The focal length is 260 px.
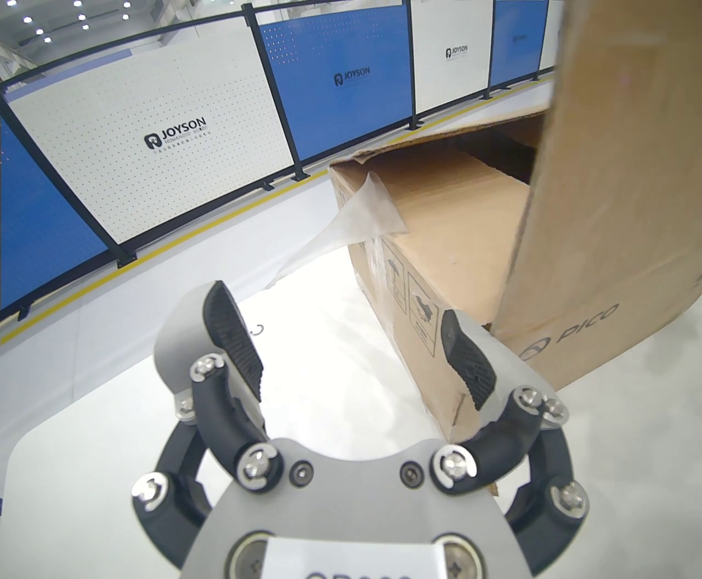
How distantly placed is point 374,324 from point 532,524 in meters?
0.262

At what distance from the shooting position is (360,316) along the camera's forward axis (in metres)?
0.334

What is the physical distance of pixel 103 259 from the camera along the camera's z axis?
5.706ft

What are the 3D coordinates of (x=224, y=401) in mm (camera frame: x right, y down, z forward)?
(-37, 31, 72)

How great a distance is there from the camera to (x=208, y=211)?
2.012 metres

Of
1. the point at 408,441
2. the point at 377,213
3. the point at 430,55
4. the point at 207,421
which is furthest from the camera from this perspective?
the point at 430,55

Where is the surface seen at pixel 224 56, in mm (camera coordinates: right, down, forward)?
(-868, -1525, 1605)

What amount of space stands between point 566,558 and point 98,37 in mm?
2612

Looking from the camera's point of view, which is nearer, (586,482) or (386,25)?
(586,482)

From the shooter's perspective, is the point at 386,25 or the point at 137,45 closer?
the point at 137,45

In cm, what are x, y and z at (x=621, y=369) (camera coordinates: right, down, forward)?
(25.0, 7.5, 23.1)

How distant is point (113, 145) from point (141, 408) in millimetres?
2008

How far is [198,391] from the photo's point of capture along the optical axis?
2.87 inches

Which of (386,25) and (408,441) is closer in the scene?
(408,441)

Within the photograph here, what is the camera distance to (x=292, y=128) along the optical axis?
2095 millimetres

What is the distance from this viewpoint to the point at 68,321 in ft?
4.727

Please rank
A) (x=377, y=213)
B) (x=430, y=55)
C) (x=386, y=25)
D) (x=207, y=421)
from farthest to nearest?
(x=430, y=55) → (x=386, y=25) → (x=377, y=213) → (x=207, y=421)

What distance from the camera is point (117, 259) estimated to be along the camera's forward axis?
70.45 inches

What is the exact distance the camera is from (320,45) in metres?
1.906

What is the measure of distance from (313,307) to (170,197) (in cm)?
205.9

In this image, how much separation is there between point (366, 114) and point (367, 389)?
2794 mm

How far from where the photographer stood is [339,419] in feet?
0.821

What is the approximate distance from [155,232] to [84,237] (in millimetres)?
406
